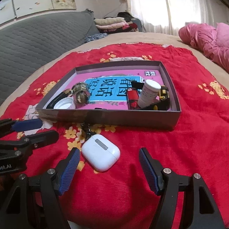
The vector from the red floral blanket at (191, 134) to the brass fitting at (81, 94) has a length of 22 centimeters.
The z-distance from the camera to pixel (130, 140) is 16 centimeters.
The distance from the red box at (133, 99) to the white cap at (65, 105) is 16 centimeters.
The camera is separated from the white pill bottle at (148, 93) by 16 centimeters.
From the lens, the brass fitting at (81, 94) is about 22 centimeters away.
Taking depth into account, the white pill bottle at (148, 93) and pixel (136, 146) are 8 centimeters apart.
